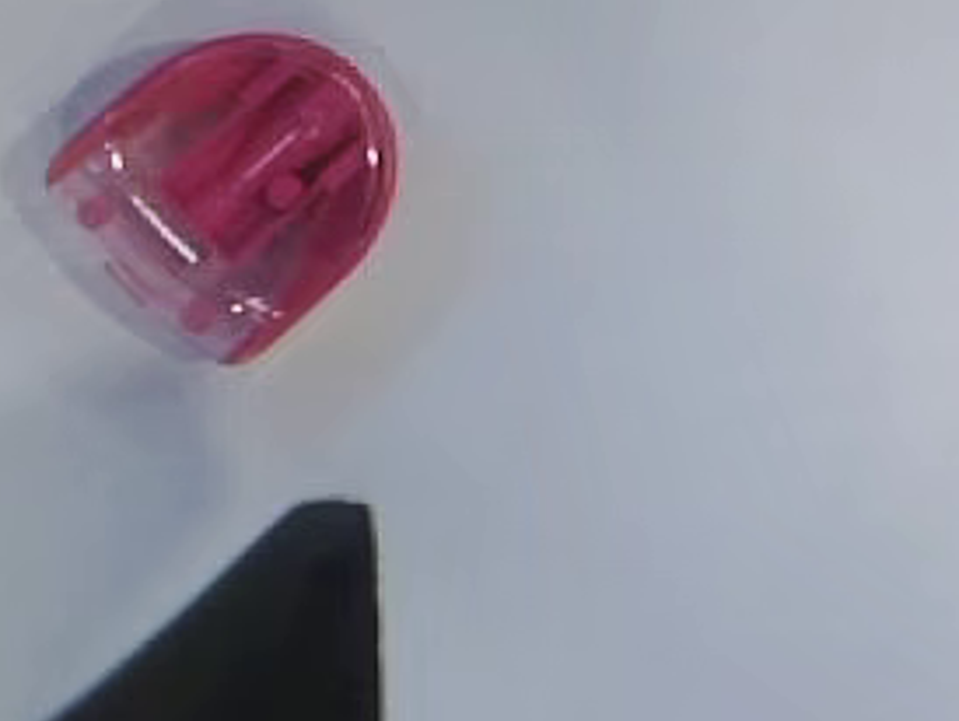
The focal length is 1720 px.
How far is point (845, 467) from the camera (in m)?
0.26
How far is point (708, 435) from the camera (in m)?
0.25
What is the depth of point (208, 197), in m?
0.22
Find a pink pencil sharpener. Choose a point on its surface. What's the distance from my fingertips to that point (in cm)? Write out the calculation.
Where the fingertips would meet: pixel (756, 618), depth ≈ 12.0 cm
Pink pencil sharpener: pixel (225, 190), depth ≈ 22.2 cm
Forward = object depth - fingertip depth = 22.2 - 12.0 = 10.2 cm
Right of the fingertips ≈ -6.7 cm
Down from the fingertips ≈ -2.8 cm
Distance = √(forward² + right² + down²) = √(10.2² + (-6.7)² + (-2.8)²) = 12.5 cm
